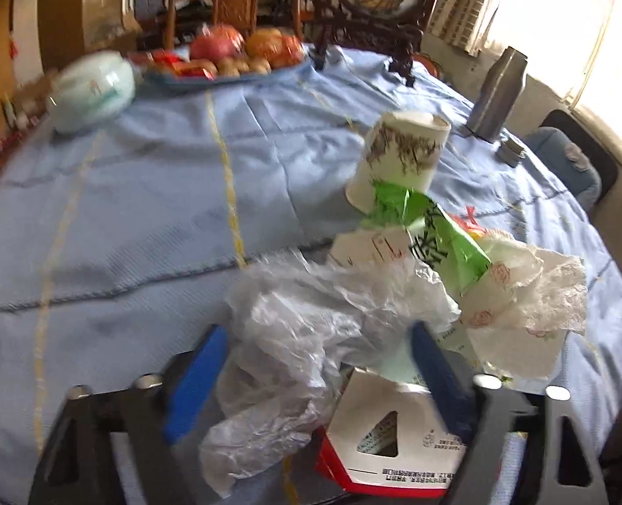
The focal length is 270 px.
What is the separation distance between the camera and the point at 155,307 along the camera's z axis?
0.14 m

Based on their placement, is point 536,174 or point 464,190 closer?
point 464,190

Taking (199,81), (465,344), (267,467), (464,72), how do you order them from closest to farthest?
(267,467) → (465,344) → (199,81) → (464,72)

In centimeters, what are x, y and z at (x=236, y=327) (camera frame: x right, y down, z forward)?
(-3.9, 3.9, 13.6)

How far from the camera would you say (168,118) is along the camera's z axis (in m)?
0.27

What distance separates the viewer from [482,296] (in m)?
0.13

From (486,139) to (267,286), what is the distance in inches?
18.82

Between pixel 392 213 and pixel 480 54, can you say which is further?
pixel 480 54

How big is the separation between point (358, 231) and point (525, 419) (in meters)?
0.12

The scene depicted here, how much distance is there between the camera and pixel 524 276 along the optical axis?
12.2cm

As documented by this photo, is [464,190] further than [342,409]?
Yes

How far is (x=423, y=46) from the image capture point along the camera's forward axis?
50.62 inches

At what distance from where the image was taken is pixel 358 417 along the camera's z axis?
3.91 inches

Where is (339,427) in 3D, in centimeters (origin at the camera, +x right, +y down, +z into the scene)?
(1.2, 7.4, 9.8)

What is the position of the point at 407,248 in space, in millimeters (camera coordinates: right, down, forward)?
(48, -2, 130)

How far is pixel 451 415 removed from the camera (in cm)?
6.6

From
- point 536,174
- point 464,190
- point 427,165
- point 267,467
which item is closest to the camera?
point 267,467

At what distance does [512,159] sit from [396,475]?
0.48 meters

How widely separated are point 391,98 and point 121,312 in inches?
19.15

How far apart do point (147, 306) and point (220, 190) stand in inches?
4.22

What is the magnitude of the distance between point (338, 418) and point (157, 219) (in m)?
0.18

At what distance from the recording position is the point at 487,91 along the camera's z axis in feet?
1.12

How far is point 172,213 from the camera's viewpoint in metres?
0.19
